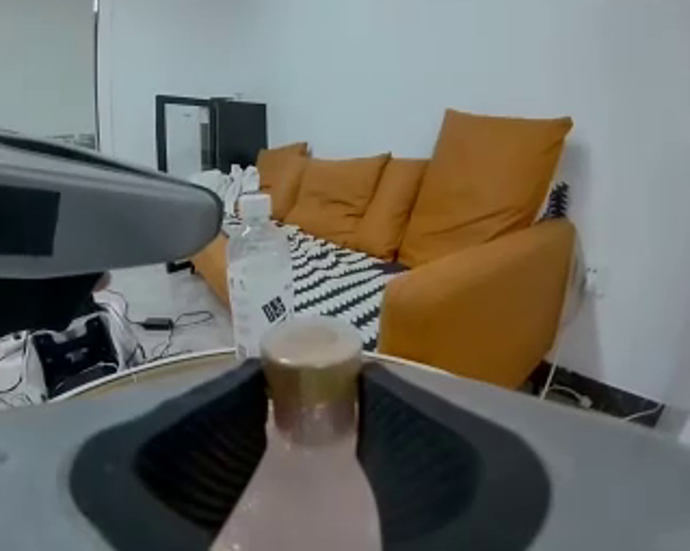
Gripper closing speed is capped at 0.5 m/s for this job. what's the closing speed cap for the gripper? 0.5 m/s
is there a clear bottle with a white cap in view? Yes, a clear bottle with a white cap is standing behind the gripper.
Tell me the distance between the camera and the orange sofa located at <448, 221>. 0.891 m
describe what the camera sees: A gripper with dark ribbed pads is around a pinkish bottle-shaped object with a gold-toned top, with a clear bottle, an orange-brown couch with a black-and-white patterned cover, and cables on the floor behind it.
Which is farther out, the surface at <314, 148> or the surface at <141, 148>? the surface at <141, 148>
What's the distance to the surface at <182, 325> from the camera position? 1.397 m
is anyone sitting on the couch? No, nobody is sitting on the couch.
